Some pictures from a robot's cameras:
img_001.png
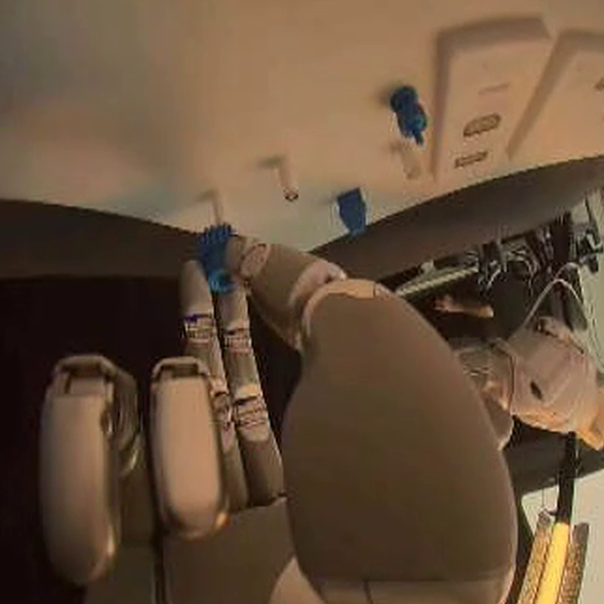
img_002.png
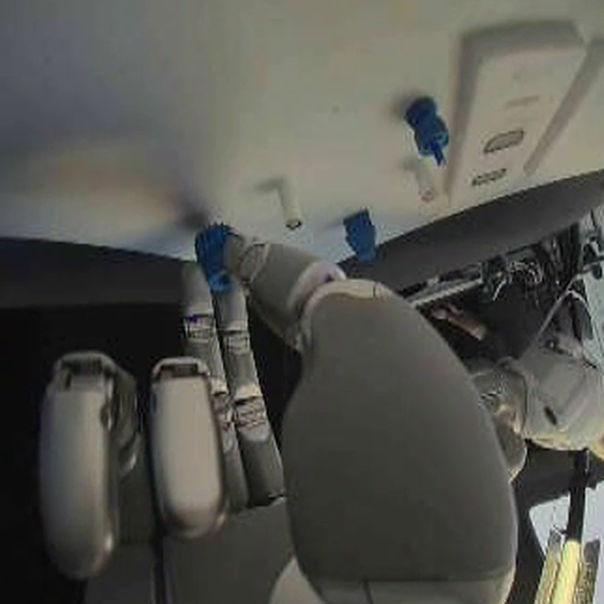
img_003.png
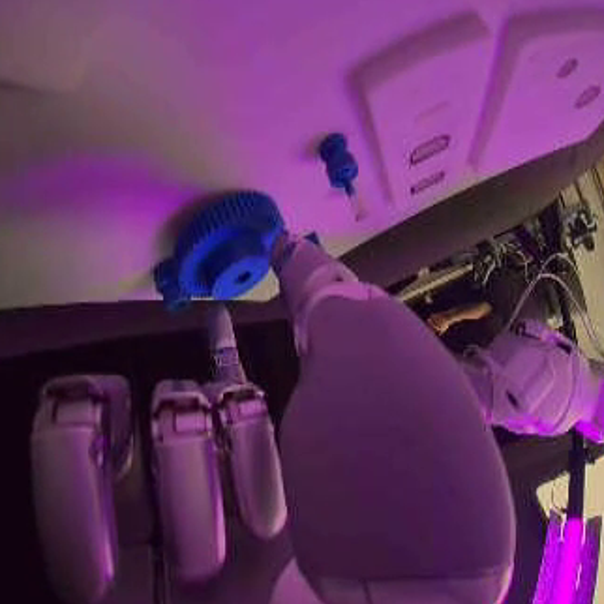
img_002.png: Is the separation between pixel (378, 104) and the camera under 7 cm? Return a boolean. false
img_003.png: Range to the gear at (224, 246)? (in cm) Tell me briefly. 11.7 cm or so.
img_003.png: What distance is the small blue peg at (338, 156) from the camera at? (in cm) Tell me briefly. Roughly 10.5 cm from the viewpoint.
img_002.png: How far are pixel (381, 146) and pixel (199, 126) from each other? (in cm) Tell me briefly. Straight line: 8.0 cm.
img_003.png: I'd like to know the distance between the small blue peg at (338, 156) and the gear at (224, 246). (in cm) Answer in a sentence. They're about 6.1 cm apart.
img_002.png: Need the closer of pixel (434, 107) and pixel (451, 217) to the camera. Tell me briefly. Pixel (434, 107).
